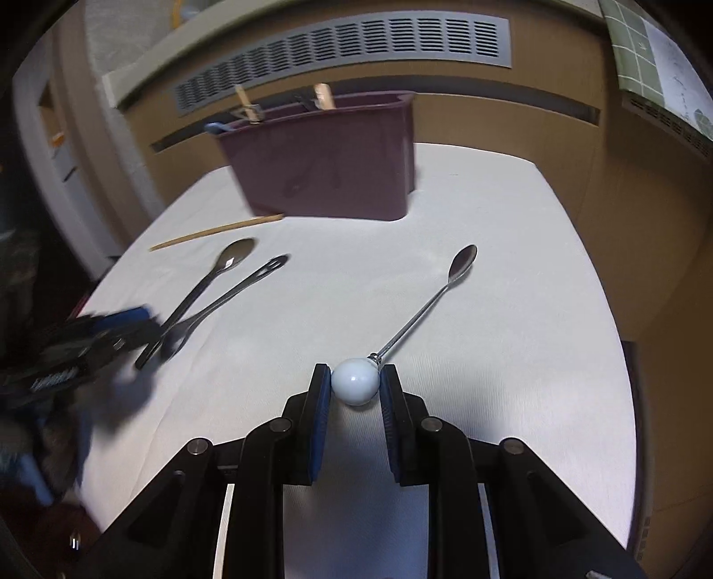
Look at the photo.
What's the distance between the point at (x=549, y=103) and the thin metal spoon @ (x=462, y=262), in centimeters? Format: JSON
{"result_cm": 33.4}
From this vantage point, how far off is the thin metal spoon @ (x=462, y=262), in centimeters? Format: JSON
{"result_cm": 17.6}
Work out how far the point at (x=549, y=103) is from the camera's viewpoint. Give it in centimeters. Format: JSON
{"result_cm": 23.8}
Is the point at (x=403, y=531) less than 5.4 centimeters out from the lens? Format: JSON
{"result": false}
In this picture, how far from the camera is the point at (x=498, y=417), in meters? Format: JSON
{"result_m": 0.116}
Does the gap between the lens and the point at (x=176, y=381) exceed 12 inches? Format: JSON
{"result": false}
